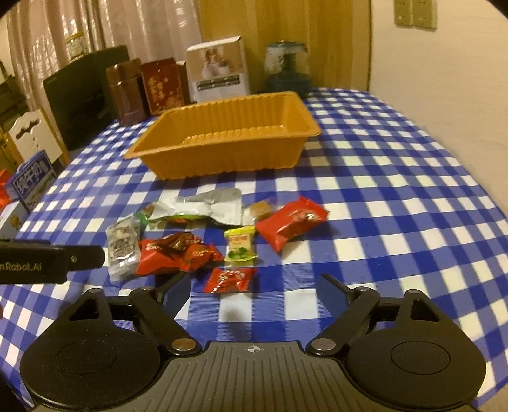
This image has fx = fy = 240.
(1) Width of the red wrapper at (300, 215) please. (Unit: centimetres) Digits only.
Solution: 3.3
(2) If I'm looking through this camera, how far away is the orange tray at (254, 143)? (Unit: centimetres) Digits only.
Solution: 29.6
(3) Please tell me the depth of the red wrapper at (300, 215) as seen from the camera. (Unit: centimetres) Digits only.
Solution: 22.4
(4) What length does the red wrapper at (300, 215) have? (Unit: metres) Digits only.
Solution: 0.063
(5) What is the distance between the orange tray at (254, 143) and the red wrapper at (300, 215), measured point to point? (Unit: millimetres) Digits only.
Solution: 126
